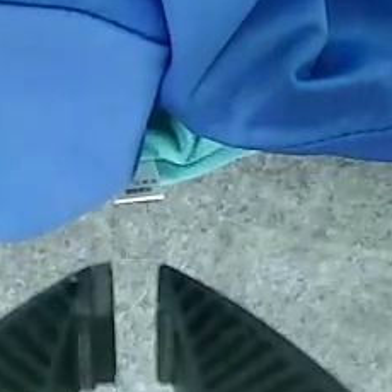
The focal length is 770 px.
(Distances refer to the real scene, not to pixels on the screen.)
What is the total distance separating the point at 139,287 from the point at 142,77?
9.0 centimetres

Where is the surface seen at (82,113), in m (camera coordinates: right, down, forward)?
(-0.025, -0.018, 0.168)

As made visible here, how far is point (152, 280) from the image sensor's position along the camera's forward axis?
0.236m

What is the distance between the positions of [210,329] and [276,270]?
0.389 feet

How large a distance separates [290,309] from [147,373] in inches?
1.95

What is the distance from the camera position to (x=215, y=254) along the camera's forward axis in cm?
23.4

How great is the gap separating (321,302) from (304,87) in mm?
80

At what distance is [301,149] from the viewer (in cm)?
20.3

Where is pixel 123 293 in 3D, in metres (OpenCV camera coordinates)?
(-0.022, 0.030, 0.237)

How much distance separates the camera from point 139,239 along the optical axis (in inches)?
9.12

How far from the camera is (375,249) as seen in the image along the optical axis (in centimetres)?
23.5

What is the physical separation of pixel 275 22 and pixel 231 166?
58 mm

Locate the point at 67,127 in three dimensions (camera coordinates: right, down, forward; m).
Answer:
(-0.029, -0.015, 0.170)

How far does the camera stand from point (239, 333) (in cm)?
11.8

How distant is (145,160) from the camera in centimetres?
21.2

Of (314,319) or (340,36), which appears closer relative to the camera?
(340,36)

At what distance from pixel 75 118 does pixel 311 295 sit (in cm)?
10.5

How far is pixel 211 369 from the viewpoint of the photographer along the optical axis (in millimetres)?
110

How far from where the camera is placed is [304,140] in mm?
200
